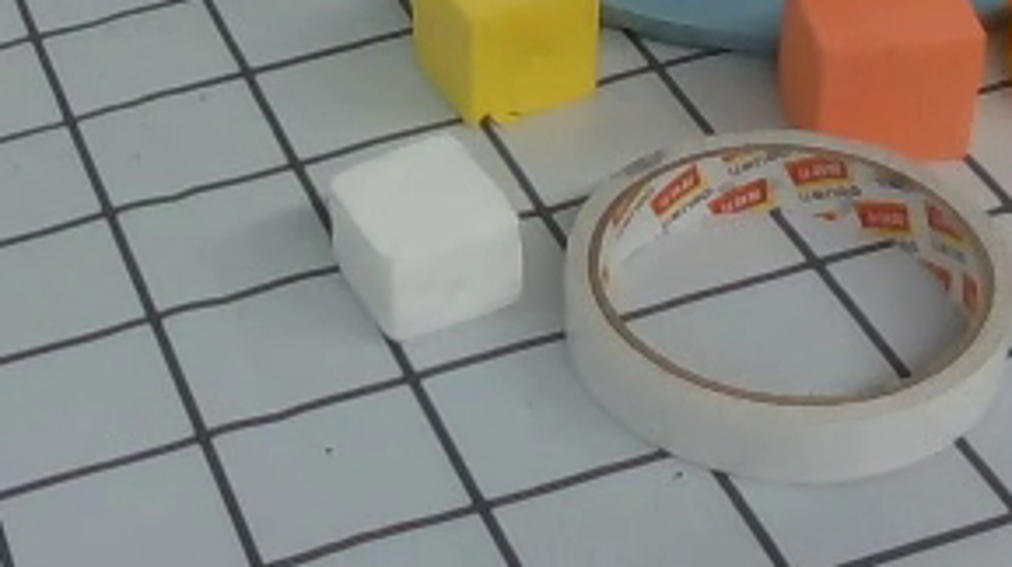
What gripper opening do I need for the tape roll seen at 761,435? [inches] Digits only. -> 3.4
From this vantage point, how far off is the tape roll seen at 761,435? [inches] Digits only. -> 16.6
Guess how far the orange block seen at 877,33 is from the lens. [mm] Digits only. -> 477
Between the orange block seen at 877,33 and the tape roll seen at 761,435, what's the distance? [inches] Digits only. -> 4.3
